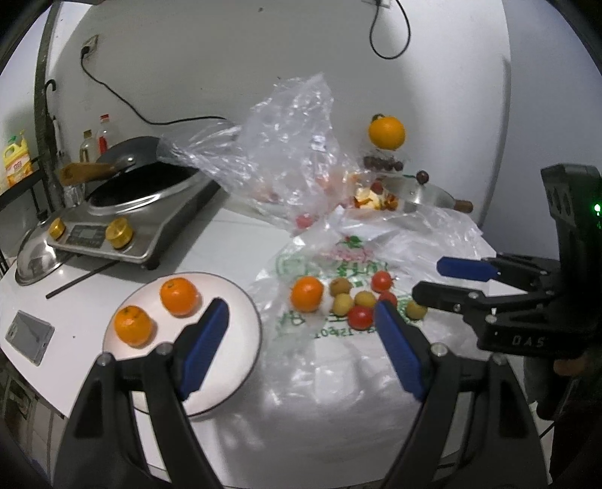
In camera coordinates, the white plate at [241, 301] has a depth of 23.4 centimetres.
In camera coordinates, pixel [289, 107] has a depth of 33.0 centimetres.
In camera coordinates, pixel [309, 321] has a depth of 24.4 centimetres.
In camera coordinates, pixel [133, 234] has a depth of 25.0 centimetres.
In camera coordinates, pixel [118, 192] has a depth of 32.6 centimetres.
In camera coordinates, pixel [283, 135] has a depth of 33.9 centimetres.
